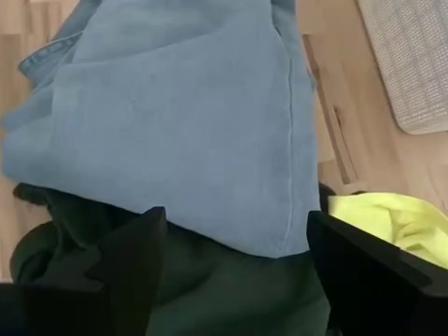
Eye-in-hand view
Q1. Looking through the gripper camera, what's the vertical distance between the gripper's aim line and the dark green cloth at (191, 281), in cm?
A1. down 8.9

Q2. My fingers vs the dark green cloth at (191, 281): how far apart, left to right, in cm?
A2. left 2.4

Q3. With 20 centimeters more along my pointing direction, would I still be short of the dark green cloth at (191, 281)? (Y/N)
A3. N

